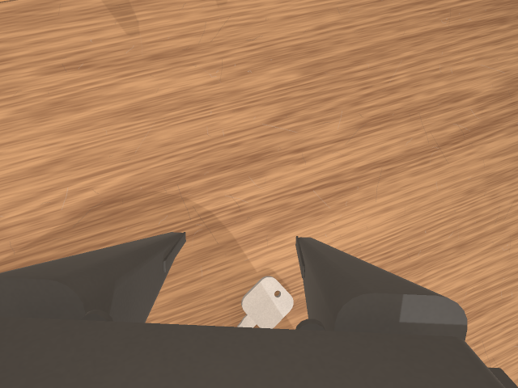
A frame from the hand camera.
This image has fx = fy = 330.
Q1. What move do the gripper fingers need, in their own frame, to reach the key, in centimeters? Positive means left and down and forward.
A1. -0.9, 6.0, 5.1

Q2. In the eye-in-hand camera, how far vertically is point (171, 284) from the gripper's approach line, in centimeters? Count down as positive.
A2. 4.4

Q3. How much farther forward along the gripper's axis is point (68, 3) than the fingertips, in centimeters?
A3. 6.8

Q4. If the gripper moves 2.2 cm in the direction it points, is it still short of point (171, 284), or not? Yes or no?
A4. Yes

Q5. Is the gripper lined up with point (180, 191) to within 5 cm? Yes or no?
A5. Yes

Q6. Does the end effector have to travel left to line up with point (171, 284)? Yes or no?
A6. Yes

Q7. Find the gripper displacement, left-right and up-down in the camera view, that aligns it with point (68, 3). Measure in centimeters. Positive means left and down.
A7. 9.4, -10.2

